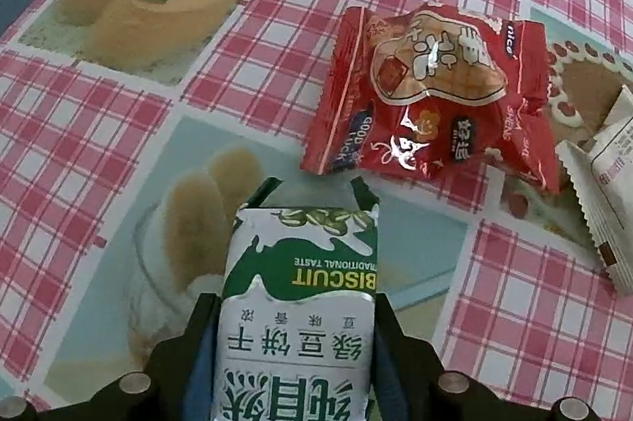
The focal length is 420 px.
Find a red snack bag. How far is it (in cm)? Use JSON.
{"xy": [432, 88], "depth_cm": 12.2}
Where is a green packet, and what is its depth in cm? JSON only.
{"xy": [296, 321], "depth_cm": 10.1}
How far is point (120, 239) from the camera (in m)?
0.138
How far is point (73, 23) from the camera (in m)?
0.182
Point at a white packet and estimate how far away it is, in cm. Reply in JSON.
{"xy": [631, 189], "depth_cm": 11.7}
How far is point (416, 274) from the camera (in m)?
0.130
